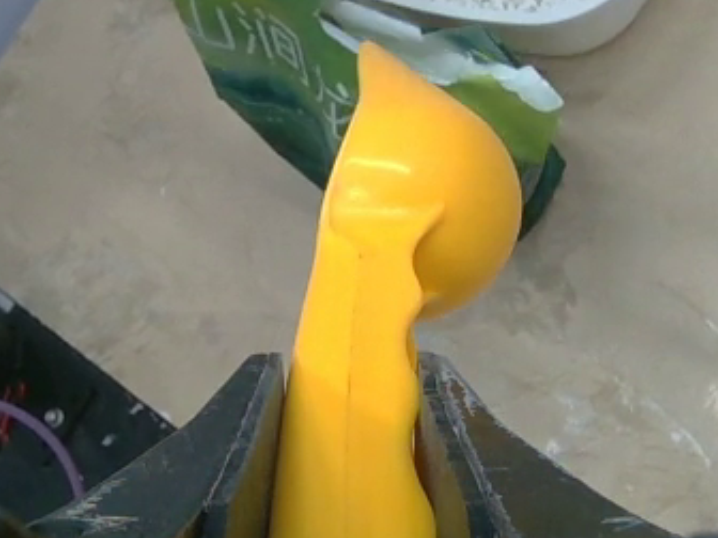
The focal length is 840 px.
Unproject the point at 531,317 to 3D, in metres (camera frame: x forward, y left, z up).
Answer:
(0.515, -0.105, -0.029)

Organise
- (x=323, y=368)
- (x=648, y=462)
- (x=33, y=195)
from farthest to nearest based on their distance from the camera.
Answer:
(x=33, y=195)
(x=648, y=462)
(x=323, y=368)

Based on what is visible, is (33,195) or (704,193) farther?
(33,195)

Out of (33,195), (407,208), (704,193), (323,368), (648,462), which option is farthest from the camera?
(33,195)

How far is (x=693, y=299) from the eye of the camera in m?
0.478

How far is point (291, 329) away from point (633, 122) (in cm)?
26.3

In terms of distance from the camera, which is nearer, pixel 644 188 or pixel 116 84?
pixel 644 188

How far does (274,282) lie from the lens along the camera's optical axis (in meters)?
0.601

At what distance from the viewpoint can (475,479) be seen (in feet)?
0.289

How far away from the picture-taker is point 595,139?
1.759 ft

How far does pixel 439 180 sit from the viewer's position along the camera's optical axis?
0.589ft

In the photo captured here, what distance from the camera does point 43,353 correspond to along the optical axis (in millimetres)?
659

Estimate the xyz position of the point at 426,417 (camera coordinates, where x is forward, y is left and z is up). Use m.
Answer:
(0.113, -0.009, -0.020)

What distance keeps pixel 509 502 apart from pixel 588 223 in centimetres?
45.9

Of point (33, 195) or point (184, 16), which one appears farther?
point (33, 195)

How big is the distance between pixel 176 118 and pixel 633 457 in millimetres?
446

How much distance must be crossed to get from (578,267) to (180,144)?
0.343 metres

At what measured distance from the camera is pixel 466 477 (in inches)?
3.51

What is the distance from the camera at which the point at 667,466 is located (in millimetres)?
454

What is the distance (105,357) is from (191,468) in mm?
579

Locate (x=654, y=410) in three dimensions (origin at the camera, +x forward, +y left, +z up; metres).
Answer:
(0.466, -0.165, -0.079)

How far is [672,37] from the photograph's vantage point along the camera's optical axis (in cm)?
53.7
